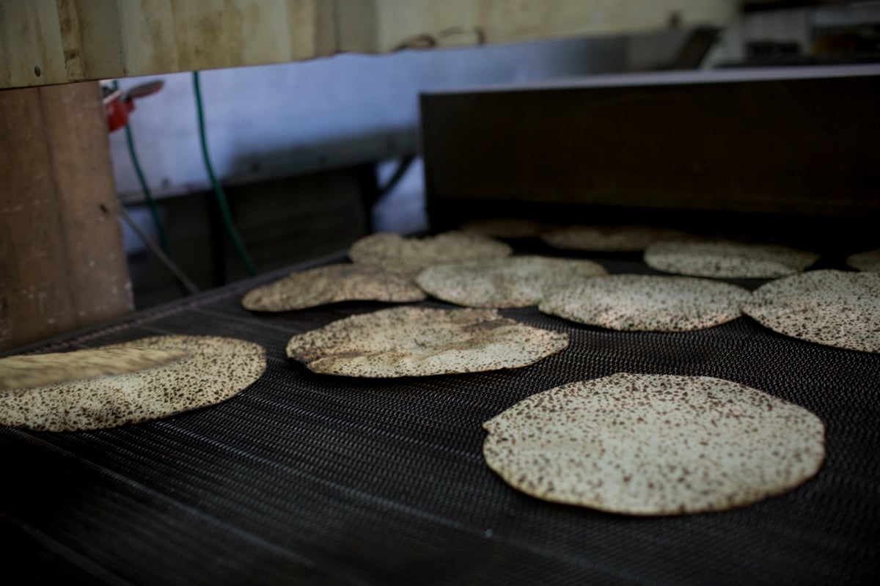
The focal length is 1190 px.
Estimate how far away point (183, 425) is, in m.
1.128
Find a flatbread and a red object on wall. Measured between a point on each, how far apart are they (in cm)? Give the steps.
Flatbread: at (655, 444), depth ≈ 104.1 cm
Red object on wall: at (126, 103), depth ≈ 161.0 cm
Difference in the image plane ≈ 72.7 cm
Depth difference = 161.0 - 104.1 = 56.9 cm
Straight-line distance = √(difference in the image plane² + depth difference²) = √(72.7² + 56.9²) = 92.3 cm
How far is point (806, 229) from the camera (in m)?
1.546
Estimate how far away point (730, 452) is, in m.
1.023
